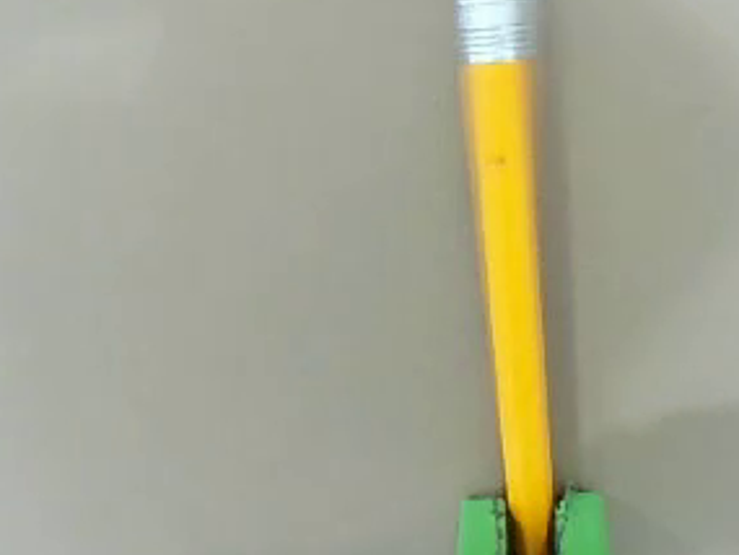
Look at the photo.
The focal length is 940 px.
From the camera's point of view, is the spot at pixel (553, 164) or the spot at pixel (71, 545) farther away?
Answer:
spot at pixel (71, 545)
Guess how far the spot at pixel (198, 89) is from the lens. I need it in centimeters. Number only.
Answer:
13.4
What is the Euclidean distance between the pencil seen at (514, 322) and the spot at pixel (71, 545)? I need it in centimeters. Number only.
Answer:
9.7
Camera-to-pencil seen at (514, 322) range? I need it in centimeters. Number only.
Answer:
13.5
